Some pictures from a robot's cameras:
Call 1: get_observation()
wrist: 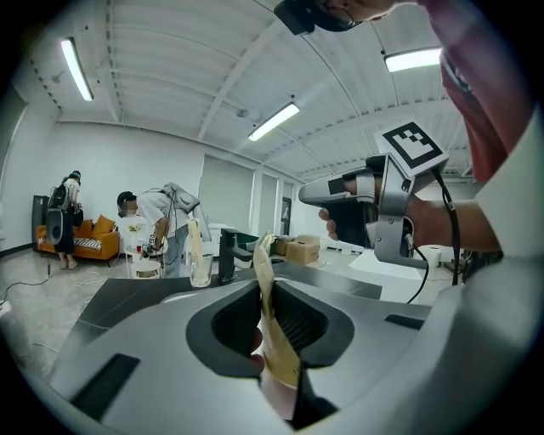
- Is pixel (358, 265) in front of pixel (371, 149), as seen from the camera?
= yes
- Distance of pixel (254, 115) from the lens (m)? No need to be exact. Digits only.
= 1.7
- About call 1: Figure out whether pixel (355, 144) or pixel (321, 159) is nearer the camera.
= pixel (355, 144)
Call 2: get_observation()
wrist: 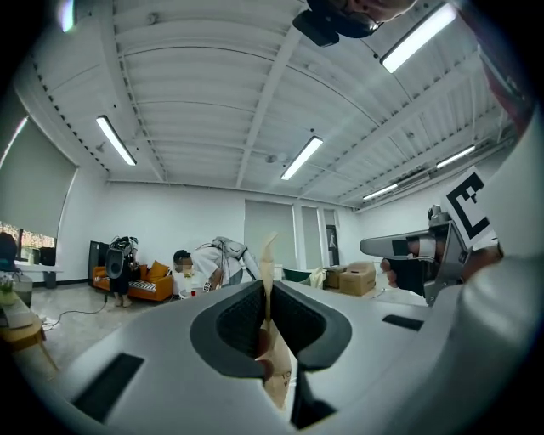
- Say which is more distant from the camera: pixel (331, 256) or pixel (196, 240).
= pixel (331, 256)
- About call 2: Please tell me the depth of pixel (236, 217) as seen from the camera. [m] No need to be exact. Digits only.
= 3.2
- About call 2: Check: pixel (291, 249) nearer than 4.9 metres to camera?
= yes
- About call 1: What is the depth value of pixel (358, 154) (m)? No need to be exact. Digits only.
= 2.7
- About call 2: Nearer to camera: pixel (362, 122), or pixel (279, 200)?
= pixel (362, 122)
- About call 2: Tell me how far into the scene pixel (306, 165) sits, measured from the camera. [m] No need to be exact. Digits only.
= 2.6
